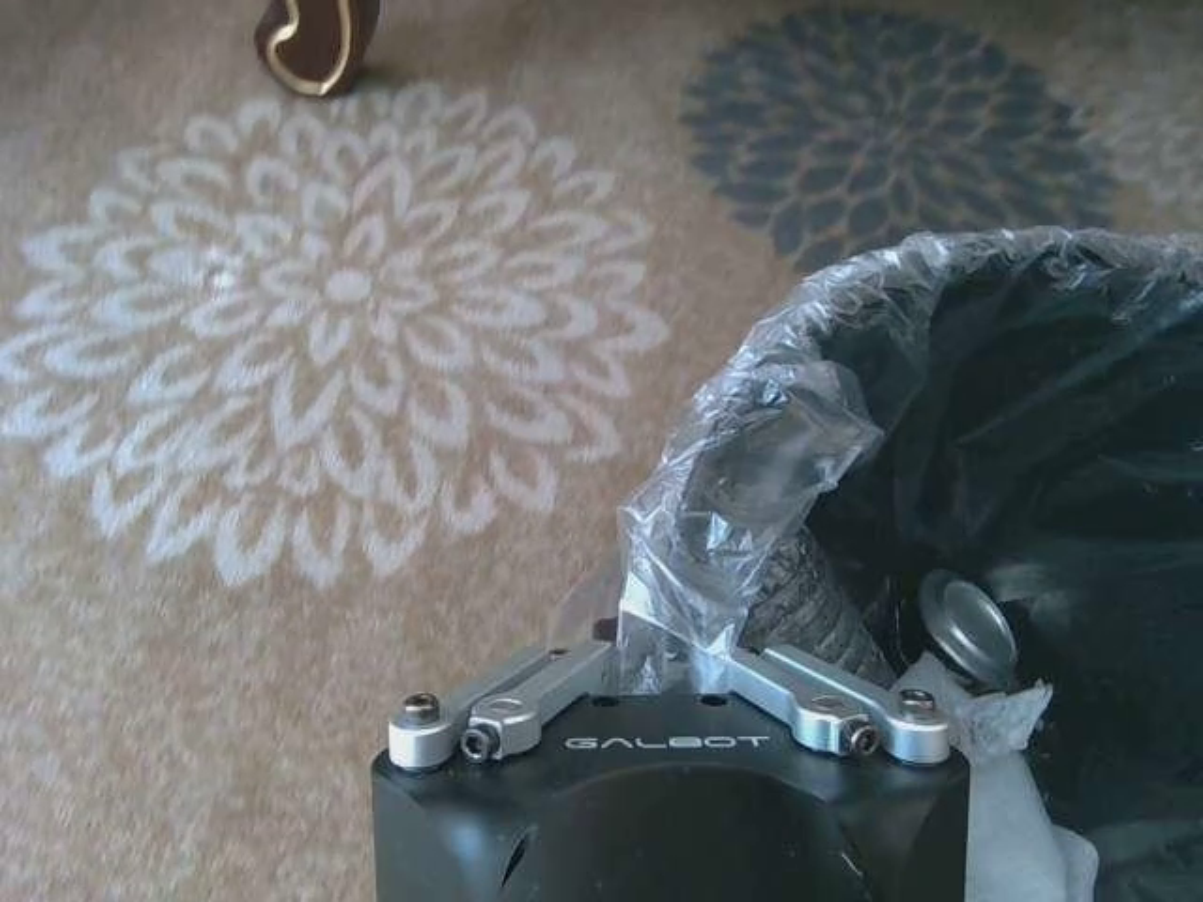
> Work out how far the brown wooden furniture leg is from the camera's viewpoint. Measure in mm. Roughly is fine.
576
